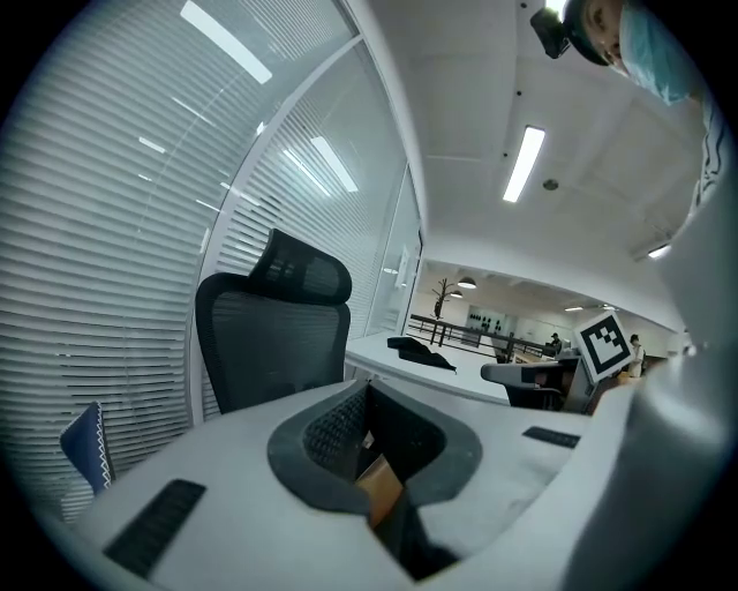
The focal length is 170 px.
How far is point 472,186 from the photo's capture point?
232.8 centimetres

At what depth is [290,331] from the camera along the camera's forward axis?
1.488ft

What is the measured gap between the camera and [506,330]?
13.430ft

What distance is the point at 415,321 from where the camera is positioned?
3854mm

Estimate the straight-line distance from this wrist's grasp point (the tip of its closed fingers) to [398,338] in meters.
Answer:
1.27

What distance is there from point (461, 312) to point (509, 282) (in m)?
1.57

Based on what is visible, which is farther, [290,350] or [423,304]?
[423,304]

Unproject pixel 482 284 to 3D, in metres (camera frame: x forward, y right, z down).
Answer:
(4.278, 3.161, -0.298)

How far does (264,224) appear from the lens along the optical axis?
42.9cm

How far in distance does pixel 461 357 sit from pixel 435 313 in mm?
1777

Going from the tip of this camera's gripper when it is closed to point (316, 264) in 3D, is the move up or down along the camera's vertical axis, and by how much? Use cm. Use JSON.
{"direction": "up", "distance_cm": 14.9}

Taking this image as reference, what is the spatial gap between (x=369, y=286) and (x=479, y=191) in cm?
275.9

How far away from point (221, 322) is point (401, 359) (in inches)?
34.36

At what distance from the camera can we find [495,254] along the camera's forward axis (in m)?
2.90

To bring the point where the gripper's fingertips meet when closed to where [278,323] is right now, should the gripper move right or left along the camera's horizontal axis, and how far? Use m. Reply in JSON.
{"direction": "left", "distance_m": 0.242}

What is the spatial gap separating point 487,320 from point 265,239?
5373 millimetres

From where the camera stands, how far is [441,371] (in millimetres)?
856

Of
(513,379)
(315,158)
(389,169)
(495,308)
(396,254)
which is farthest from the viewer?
(495,308)

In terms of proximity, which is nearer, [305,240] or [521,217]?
[305,240]

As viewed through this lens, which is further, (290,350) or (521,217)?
(521,217)

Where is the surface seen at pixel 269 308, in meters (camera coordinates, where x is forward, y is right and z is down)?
(0.403, -0.247, 0.034)

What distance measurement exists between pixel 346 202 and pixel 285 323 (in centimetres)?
61.4

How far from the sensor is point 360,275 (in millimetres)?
1048

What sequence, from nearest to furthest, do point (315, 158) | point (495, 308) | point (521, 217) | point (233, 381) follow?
point (233, 381)
point (315, 158)
point (521, 217)
point (495, 308)

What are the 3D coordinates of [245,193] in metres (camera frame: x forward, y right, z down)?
(0.349, -0.310, -0.259)

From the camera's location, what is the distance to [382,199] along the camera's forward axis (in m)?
1.10

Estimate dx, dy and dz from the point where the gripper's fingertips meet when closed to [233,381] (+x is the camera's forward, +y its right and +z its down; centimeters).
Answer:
(18.8, -29.7, 13.3)
